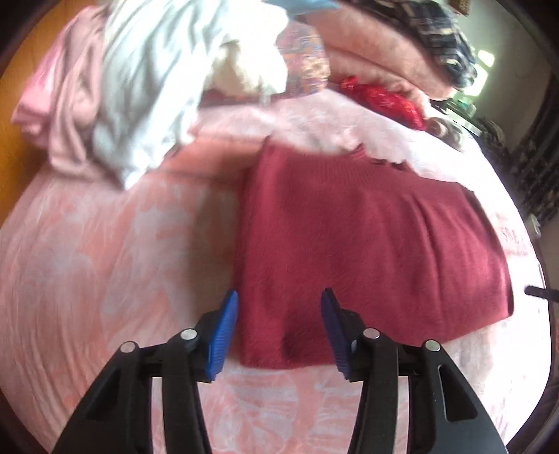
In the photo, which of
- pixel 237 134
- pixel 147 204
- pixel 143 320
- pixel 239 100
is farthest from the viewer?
pixel 239 100

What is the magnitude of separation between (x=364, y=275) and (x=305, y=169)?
16.1 cm

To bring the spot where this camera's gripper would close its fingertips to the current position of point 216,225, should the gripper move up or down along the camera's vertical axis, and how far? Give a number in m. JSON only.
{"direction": "up", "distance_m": 0.049}

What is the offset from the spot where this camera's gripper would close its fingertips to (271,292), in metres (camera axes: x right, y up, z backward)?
(-0.006, -0.016, -0.064)

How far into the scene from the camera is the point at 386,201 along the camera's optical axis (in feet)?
0.887

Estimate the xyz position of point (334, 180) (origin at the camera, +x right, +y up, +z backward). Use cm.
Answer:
(7.8, 8.1, -28.6)

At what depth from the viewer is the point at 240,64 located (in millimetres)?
252

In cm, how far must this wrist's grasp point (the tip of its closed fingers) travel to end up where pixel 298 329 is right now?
7.8

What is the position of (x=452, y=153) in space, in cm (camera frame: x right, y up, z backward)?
(53.8, 25.9, -45.9)

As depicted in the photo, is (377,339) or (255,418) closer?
(377,339)

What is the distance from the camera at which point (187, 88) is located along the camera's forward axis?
0.233 metres

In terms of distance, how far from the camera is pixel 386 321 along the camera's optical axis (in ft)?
0.628

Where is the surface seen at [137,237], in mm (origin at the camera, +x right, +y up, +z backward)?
(-183, 0, -234)

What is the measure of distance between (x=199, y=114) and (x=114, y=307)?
41.2cm

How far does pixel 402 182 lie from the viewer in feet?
1.010

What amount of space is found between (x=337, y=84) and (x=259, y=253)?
66.0 cm

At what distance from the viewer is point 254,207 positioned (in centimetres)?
22.3

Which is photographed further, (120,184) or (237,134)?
(237,134)

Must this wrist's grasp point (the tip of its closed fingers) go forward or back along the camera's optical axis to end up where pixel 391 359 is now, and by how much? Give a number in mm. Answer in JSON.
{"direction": "back", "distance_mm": 73}

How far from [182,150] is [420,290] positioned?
41.5cm

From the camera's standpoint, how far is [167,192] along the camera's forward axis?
275 millimetres

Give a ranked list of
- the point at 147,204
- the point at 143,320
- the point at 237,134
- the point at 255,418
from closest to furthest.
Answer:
the point at 255,418 < the point at 143,320 < the point at 147,204 < the point at 237,134

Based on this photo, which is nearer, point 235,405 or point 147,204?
point 235,405

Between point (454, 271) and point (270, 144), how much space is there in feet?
1.052

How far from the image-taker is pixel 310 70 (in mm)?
323

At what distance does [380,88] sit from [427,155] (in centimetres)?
29.8

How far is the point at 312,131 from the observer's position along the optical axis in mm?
381
